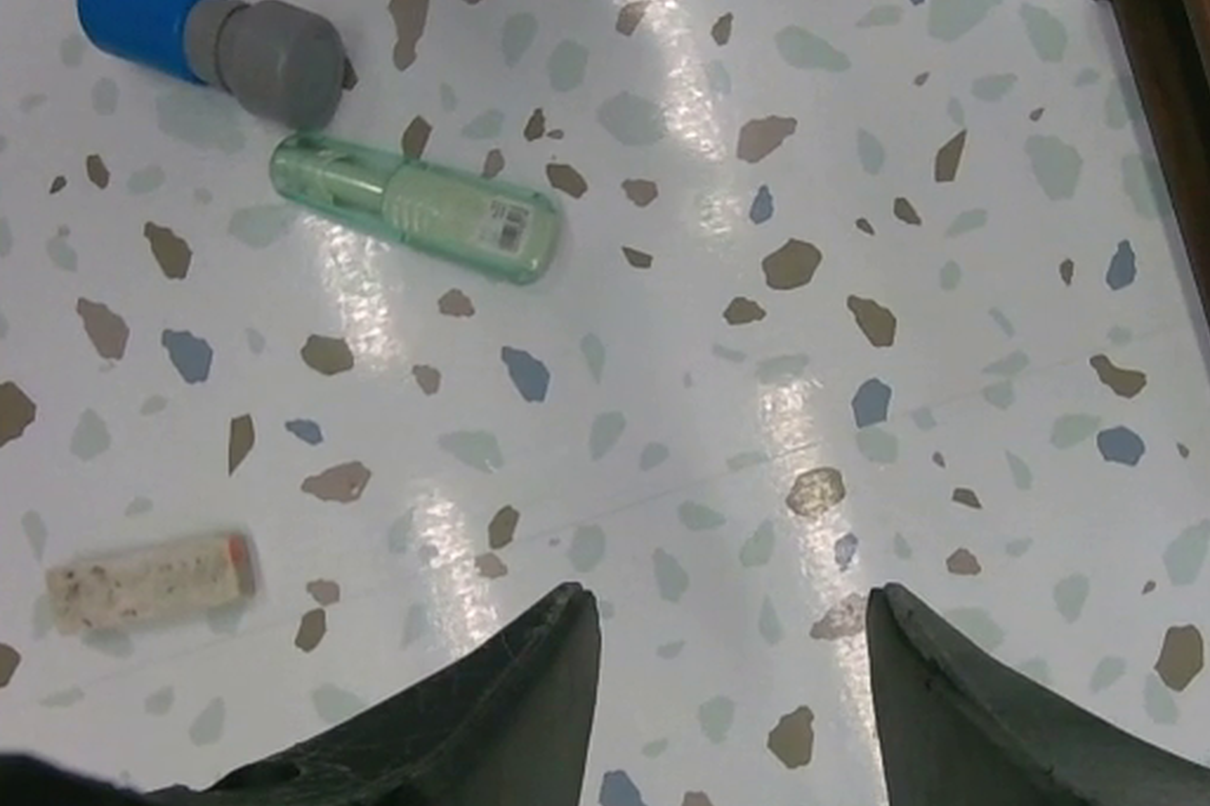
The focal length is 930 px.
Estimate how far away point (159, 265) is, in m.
0.280
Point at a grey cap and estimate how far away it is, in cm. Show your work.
Location: (277, 55)
Opposite edges: (245, 107), (284, 4)
Size in pixels = √((284 − 245)² + (107 − 4)²) = 110 px
Physical size ≈ 3.0 cm
Depth = focal length × physical size / size in pixels = 930 × 3.0 / 110 = 25.4 cm
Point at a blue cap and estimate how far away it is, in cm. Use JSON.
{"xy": [135, 5], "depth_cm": 25.3}
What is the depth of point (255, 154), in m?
0.281
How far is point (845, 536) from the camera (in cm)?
29.2
